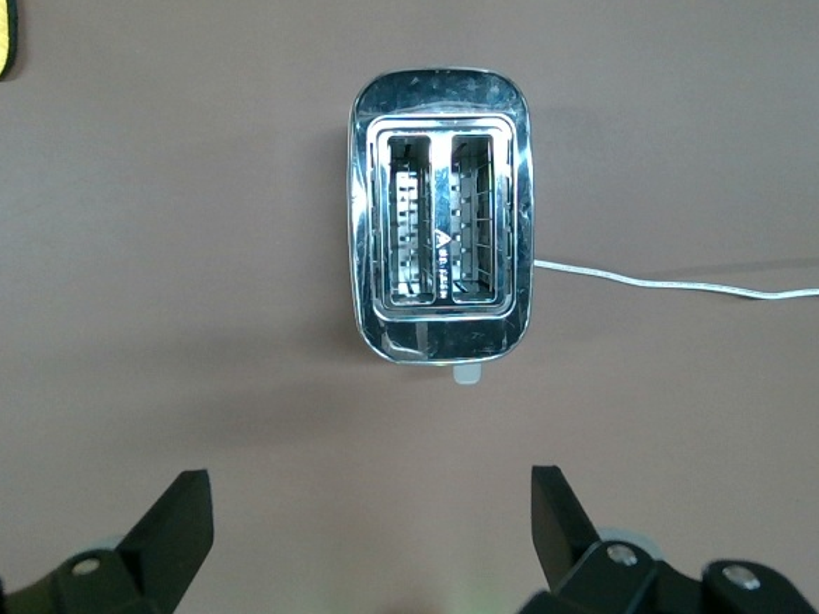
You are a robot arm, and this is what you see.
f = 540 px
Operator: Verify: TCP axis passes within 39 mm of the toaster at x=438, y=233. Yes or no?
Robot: No
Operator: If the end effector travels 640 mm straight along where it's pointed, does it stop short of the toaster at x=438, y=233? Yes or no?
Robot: No
